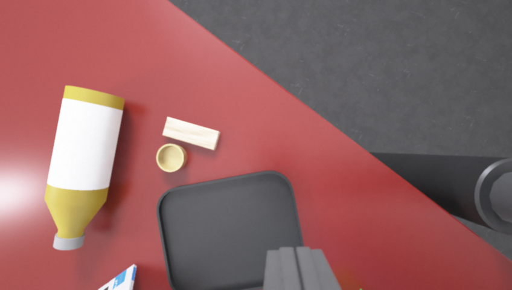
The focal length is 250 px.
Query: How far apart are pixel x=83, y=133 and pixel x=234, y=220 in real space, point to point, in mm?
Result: 203 millimeters
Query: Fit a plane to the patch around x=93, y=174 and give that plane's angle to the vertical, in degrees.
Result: 32 deg
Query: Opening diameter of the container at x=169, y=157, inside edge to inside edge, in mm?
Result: 31 millimeters
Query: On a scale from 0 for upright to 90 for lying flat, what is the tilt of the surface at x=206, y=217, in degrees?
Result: 90 deg
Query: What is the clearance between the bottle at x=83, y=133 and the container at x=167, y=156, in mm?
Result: 52 millimeters
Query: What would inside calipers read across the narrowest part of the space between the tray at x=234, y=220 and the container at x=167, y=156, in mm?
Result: 21 millimeters
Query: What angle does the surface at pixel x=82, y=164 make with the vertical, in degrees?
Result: 55 deg
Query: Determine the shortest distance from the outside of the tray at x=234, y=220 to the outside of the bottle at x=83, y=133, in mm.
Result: 63 millimeters
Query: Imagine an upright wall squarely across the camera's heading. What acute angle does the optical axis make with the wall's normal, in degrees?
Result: 86 deg
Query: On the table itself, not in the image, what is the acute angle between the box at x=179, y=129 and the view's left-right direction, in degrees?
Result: 16 deg
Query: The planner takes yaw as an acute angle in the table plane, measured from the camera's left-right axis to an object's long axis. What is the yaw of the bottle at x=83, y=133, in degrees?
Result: 80 deg
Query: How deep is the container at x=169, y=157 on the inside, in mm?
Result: 13 millimeters
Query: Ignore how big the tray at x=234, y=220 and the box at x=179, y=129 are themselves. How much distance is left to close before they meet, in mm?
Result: 38 millimeters
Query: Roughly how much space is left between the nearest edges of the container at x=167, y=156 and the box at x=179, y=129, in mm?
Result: 7 millimeters
